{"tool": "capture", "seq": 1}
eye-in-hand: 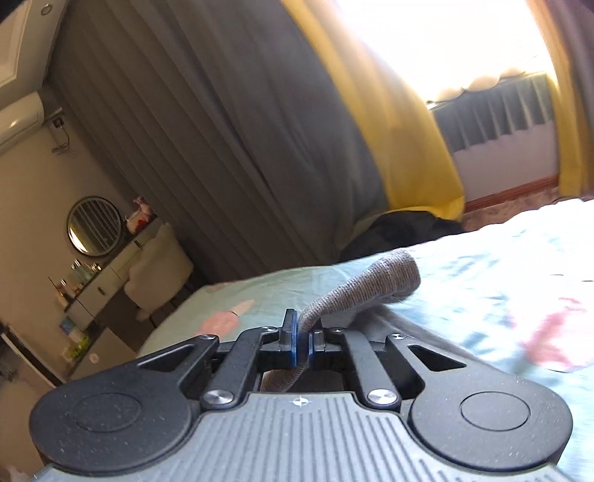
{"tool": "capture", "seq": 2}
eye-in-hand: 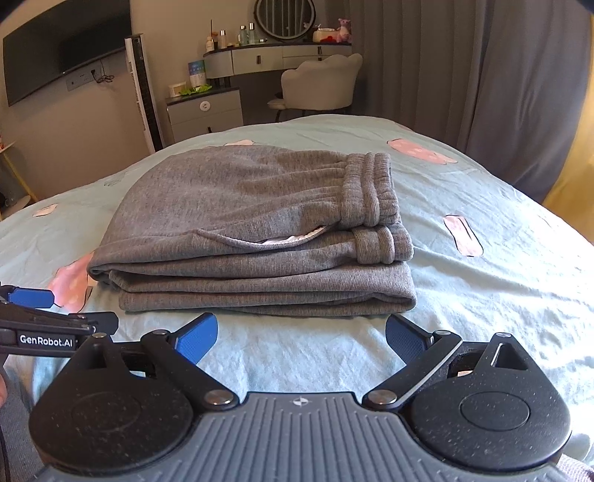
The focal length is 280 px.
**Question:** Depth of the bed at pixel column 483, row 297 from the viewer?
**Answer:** 22.3 cm.

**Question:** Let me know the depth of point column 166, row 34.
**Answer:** 122.3 cm.

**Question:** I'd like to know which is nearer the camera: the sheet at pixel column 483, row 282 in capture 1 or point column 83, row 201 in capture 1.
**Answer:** The sheet at pixel column 483, row 282 in capture 1.

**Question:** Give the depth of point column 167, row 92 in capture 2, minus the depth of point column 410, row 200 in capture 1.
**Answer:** 41.9 cm.

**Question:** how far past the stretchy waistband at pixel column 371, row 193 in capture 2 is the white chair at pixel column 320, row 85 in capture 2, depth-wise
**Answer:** 103.7 cm.

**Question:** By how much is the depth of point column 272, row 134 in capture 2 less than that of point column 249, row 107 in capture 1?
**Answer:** 40.5 cm.

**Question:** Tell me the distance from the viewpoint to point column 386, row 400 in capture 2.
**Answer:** 5.5 cm.

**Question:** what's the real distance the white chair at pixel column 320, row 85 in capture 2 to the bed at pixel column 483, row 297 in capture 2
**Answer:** 139.7 cm.

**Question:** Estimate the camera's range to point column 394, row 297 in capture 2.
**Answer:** 21.4 cm.

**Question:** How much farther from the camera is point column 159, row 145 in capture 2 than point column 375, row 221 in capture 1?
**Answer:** 42.8 cm.

